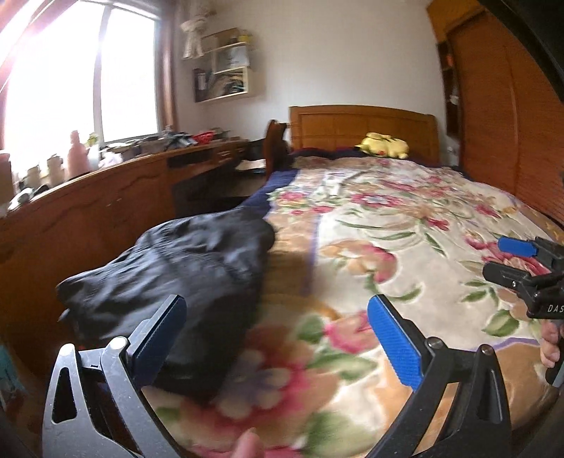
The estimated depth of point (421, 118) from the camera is 56 inches.
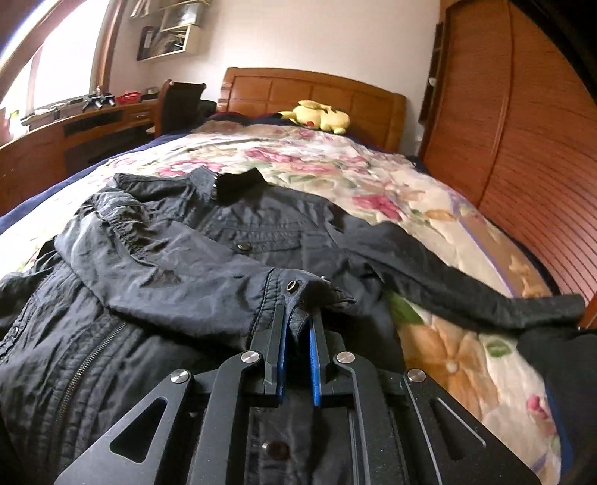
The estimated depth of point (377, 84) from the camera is 57 inches.
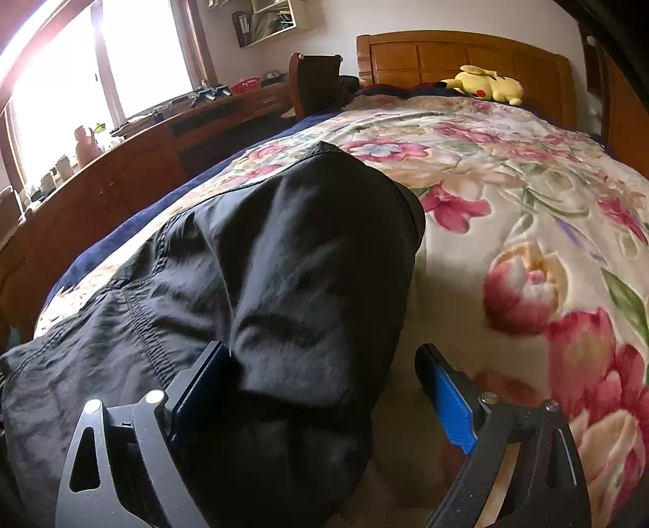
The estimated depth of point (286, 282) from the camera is 4 inches.
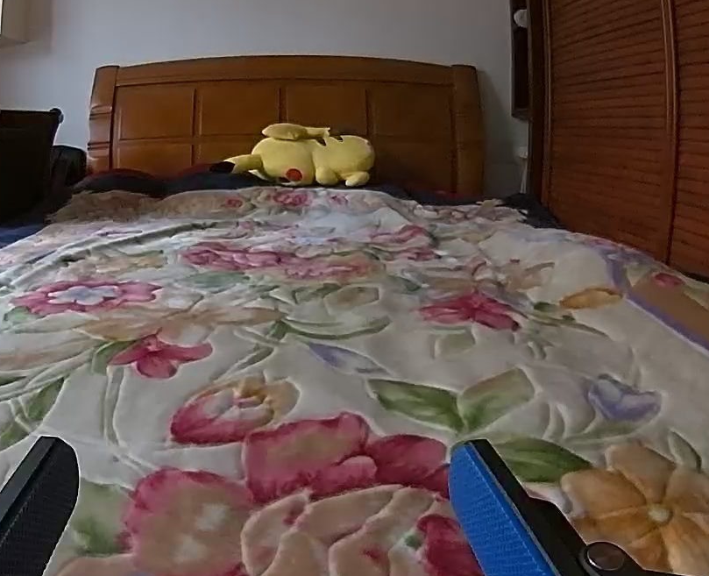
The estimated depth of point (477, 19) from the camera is 69 inches.
